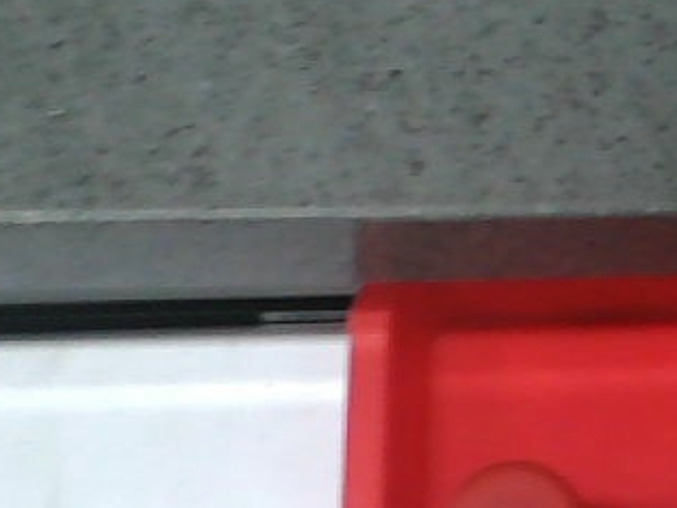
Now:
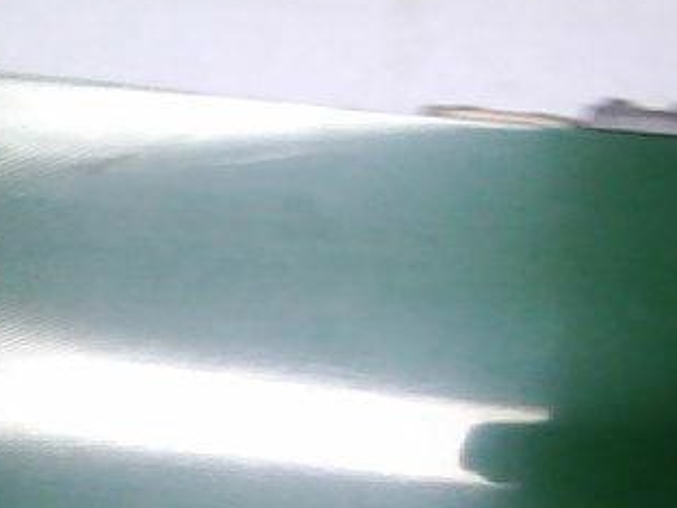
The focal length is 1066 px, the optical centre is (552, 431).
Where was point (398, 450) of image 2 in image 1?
out of view
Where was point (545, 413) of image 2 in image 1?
out of view
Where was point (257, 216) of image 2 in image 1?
out of view
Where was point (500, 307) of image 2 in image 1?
out of view
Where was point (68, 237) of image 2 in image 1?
out of view
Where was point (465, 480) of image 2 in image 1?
out of view
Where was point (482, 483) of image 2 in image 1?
out of view
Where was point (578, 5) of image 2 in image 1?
out of view
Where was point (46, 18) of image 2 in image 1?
out of view
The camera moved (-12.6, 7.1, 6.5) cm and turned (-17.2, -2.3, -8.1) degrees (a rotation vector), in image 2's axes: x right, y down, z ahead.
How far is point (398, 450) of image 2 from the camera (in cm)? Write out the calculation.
Match in image 1: out of view, so can't triangulate
Depth ≈ 21.5 cm
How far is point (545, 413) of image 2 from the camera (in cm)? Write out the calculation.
Match in image 1: out of view, so can't triangulate
Depth ≈ 21.5 cm
